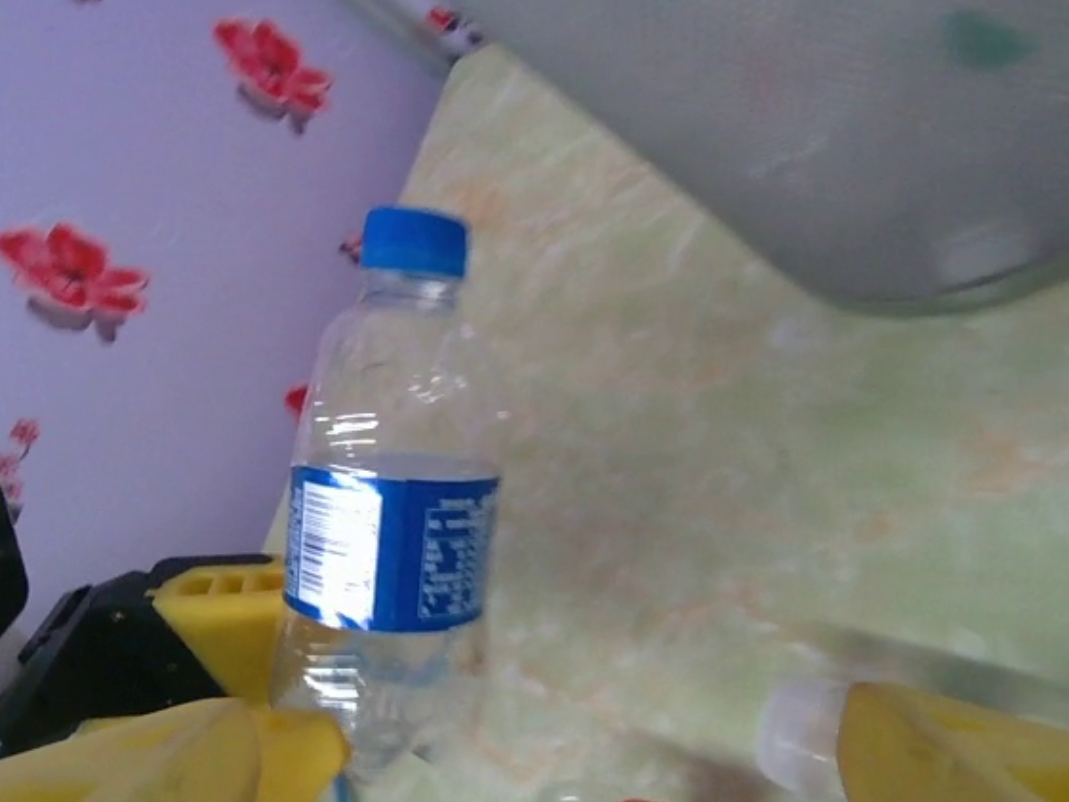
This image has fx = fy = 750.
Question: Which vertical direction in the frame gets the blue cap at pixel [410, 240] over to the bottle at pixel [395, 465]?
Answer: down

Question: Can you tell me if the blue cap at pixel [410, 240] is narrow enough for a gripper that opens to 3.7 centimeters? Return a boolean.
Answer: true

